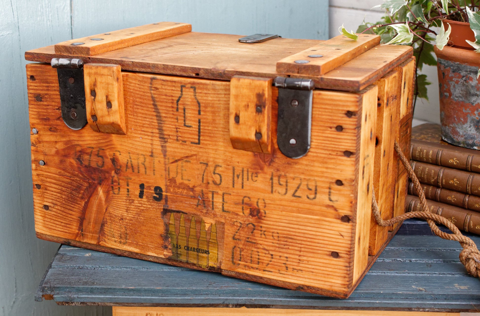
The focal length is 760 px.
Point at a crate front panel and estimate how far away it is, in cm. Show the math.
Pixel: (202, 181)
Endpoints: (31, 150), (367, 213)
Apparent size = √((367 − 31)² + (213 − 150)²) = 342 px
Physical size ≈ 41.1 cm
Depth = focal length × physical size ÷ apparent size = 760 × 41.1 ÷ 342 = 91.3 cm
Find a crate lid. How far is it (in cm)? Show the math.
Pixel: (235, 56)
Endpoints: (27, 51), (408, 56)
Apparent size = √((408 − 27)² + (56 − 51)²) = 381 px
Physical size ≈ 46.8 cm
Depth = focal length × physical size ÷ apparent size = 760 × 46.8 ÷ 381 = 93.4 cm
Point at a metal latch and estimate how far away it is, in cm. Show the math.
Pixel: (294, 115)
Endpoints: (294, 78), (294, 157)
Apparent size = 157 − 78 = 79 px
Physical size ≈ 8.8 cm
Depth = focal length × physical size ÷ apparent size = 760 × 8.8 ÷ 79 = 84.7 cm
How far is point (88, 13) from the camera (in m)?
1.128
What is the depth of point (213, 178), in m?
0.911
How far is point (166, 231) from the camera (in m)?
0.954
